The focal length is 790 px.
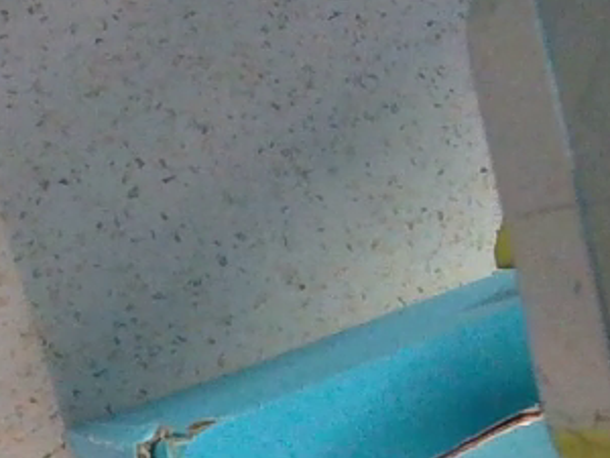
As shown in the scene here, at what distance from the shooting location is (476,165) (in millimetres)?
292

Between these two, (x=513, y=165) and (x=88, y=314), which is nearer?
(x=513, y=165)

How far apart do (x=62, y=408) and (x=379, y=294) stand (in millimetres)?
109

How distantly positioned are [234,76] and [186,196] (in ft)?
0.147

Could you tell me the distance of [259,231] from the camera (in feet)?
0.836

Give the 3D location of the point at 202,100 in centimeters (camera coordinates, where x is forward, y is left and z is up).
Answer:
(25.7, 3.3, 4.1)

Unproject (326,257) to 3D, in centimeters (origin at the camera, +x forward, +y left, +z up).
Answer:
(26.2, -0.7, -1.0)

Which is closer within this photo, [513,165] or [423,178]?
[513,165]

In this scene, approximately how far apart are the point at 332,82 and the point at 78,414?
13.9 cm

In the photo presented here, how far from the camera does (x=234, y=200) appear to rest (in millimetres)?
254

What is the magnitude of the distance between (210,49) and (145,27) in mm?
22

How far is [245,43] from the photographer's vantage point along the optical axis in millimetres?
267

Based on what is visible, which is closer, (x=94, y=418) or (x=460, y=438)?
(x=460, y=438)

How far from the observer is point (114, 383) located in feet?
0.745

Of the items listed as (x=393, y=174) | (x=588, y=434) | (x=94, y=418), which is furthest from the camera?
(x=393, y=174)

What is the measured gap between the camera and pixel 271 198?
0.850 feet

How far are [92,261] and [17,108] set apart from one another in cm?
5.1

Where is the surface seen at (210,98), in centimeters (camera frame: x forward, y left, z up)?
(25.8, 3.1, 4.2)

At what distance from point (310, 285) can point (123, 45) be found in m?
0.096

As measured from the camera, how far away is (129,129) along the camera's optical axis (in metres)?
0.246

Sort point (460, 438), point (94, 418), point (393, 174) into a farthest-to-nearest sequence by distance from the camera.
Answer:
point (393, 174) > point (94, 418) > point (460, 438)

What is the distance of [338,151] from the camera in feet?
0.892

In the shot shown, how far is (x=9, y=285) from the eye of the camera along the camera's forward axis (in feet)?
0.728
